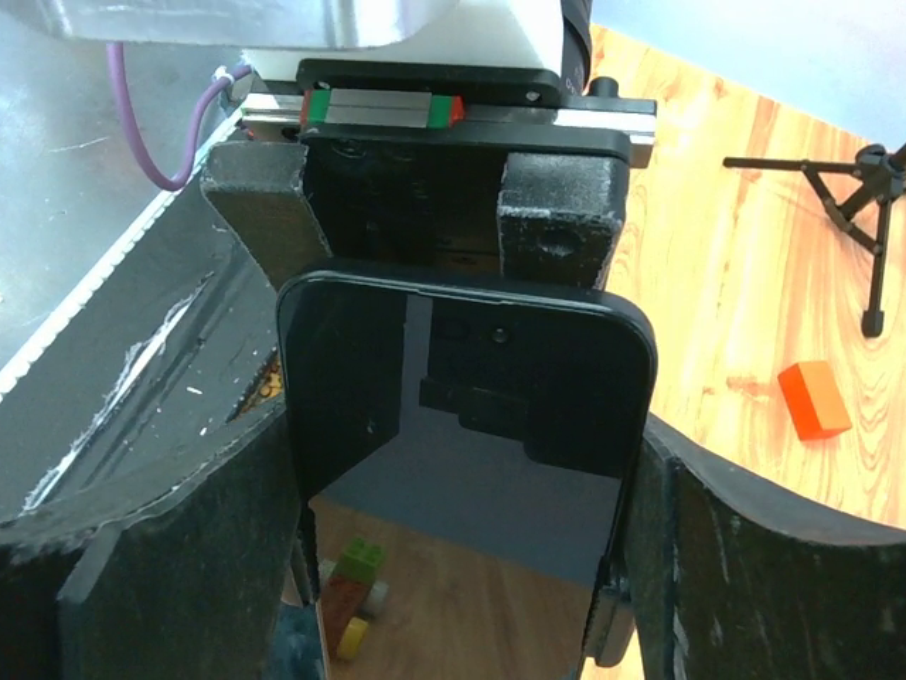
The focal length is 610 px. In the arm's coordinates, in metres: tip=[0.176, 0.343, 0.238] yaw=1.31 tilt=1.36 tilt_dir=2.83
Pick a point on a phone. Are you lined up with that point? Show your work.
Phone: at (467, 378)
Going straight down, the gripper lands at: (461, 410)
Offset right in the picture: about -0.005 m
Offset up in the picture: about -0.007 m (measured parallel to the ground, though from here the point appears above the landing spot)
Picture right, in the arm's axes = (cos(yaw), sin(yaw)) = (cos(1.31), sin(1.31)) = (0.258, 0.966)
Picture up, in the arm's axes = (-sin(yaw), cos(yaw)) = (-0.966, 0.258)
Move = offset right * picture right + offset up * picture up = -0.005 * (0.258, 0.966) + (-0.007) * (-0.966, 0.258) = (0.005, -0.007) m
Target = tip + move = (0.176, 0.343) + (0.005, -0.007) = (0.181, 0.336) m
Distance to move = sqrt(0.005^2 + (-0.007)^2) = 0.009 m
Lined up (within 0.02 m)? 0.009 < 0.02, so yes
